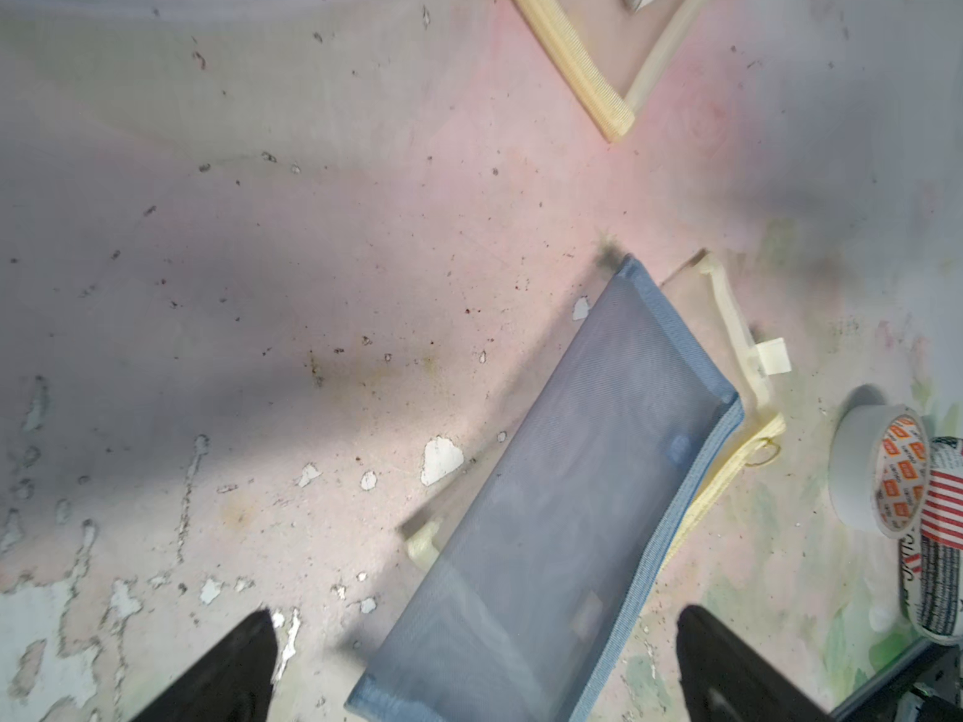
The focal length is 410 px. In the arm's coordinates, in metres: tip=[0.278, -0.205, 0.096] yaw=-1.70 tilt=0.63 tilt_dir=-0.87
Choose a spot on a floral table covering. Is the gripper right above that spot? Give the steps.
Floral table covering: pixel (153, 269)
Going straight down, the gripper lands at: (384, 502)
Error right in the image ≈ -0.077 m
Error up in the image ≈ 0.084 m
Image right, in the arm's axes = (cos(yaw), sin(yaw)) = (cos(-1.70), sin(-1.70)) = (-0.129, -0.992)
Image up, in the arm's axes = (-sin(yaw), cos(yaw)) = (0.992, -0.129)
Move = error right × image right + error up × image up = -0.077 × (-0.129, -0.992) + 0.084 × (0.992, -0.129) = (0.093, 0.066) m
New position = tip + move = (0.278, -0.205) + (0.093, 0.066) = (0.371, -0.139) m
Length of the move = √(0.093² + 0.066²) = 0.114 m
Lined up (within 0.02 m)? 0.114 ≥ 0.02, so no
